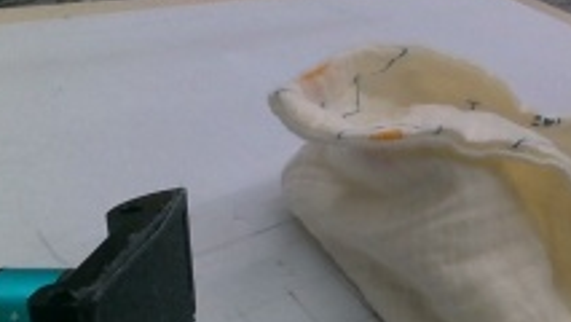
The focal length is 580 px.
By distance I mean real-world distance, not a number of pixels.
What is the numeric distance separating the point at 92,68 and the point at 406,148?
220 mm

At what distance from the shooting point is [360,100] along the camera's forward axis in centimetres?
21.7

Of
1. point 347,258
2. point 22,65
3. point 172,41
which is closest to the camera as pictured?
point 347,258

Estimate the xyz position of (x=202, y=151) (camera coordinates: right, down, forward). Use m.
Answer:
(-0.038, -0.004, 0.275)

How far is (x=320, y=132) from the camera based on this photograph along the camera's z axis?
0.173 metres

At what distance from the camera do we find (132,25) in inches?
15.23

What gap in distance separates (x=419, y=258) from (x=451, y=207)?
0.059 feet

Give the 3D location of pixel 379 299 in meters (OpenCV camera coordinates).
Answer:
(0.032, 0.046, 0.191)

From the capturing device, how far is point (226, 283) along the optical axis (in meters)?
0.206

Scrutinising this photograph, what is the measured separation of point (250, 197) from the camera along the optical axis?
24.9 cm

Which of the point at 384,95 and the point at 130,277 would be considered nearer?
the point at 130,277

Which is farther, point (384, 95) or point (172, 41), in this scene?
point (172, 41)

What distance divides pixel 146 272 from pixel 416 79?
165 mm

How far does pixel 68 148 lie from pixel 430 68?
0.159 m

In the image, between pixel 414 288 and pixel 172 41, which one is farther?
pixel 172 41

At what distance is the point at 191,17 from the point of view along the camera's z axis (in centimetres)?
40.8

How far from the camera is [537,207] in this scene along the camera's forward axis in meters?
0.171

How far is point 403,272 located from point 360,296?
0.117 feet

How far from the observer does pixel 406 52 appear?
0.725ft

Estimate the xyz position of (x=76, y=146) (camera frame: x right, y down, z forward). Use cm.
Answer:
(-9.2, -0.6, 26.6)

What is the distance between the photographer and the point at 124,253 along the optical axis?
8.0cm

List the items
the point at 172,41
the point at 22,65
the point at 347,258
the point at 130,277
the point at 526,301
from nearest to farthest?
the point at 130,277 < the point at 526,301 < the point at 347,258 < the point at 22,65 < the point at 172,41

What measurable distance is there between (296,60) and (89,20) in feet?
0.435
